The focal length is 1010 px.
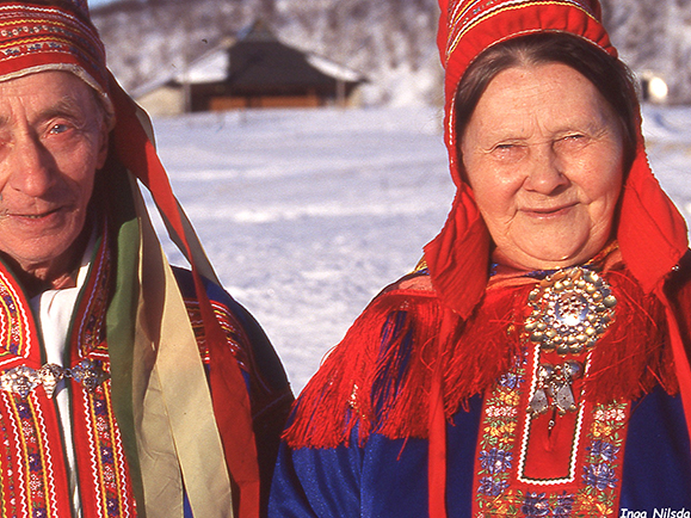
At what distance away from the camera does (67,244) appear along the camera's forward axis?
80.3 inches

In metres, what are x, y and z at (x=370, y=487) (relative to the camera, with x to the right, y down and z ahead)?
(0.05, 0.43, 1.90)

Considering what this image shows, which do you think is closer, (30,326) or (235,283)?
(30,326)

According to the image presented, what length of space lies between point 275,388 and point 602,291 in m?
0.86

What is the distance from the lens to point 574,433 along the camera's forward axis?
1883mm

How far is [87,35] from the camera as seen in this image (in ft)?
6.61

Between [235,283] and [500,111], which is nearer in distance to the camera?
[500,111]

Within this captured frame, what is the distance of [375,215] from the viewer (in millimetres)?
12094

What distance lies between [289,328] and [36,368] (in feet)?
14.7

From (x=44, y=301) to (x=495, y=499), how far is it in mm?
988

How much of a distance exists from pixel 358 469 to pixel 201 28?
6761 centimetres

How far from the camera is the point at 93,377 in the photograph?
2.09 metres

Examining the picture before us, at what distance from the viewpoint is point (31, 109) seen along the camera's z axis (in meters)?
1.90

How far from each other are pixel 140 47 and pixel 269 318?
196 ft

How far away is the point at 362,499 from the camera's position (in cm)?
191

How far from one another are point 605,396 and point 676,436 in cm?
14

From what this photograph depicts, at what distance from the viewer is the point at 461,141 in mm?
1914

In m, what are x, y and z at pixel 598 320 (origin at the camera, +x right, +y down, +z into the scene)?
(0.47, 0.11, 1.89)

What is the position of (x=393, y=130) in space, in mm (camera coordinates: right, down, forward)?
(1316, -3552, 27950)

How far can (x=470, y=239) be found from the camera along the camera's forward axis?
1959 mm
